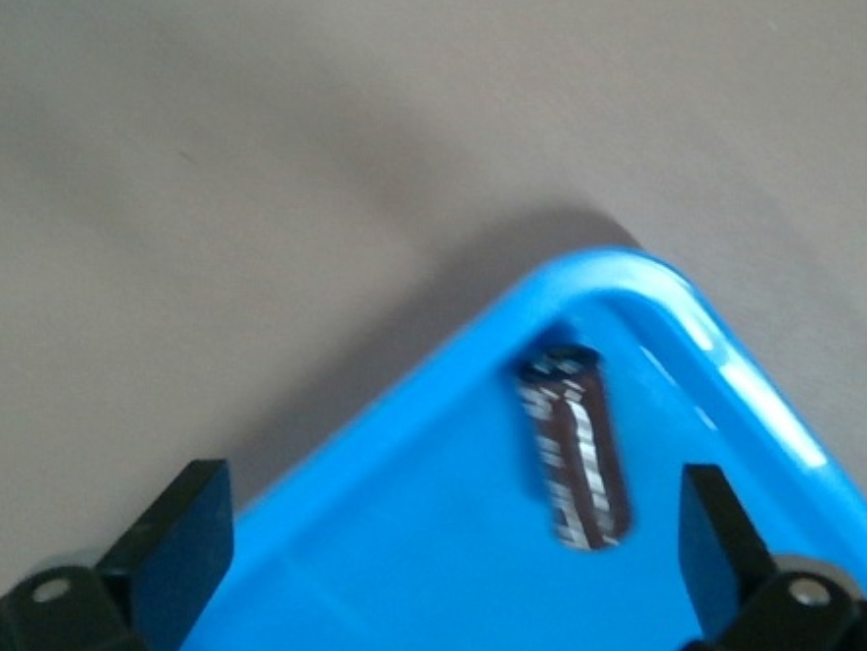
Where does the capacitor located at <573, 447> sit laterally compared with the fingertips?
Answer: 3.2 cm to the right.
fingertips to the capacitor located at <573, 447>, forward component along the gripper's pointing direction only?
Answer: 7.4 cm.
